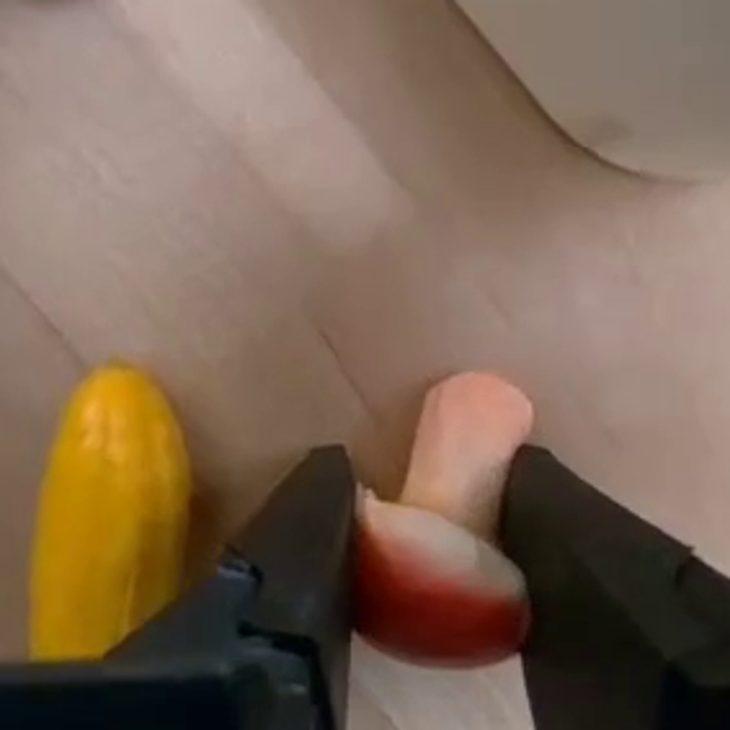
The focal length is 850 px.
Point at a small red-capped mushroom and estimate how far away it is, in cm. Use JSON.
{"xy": [439, 584], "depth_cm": 8.9}
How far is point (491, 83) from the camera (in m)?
0.111
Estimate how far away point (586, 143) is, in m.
0.108
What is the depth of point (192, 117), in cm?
11.0
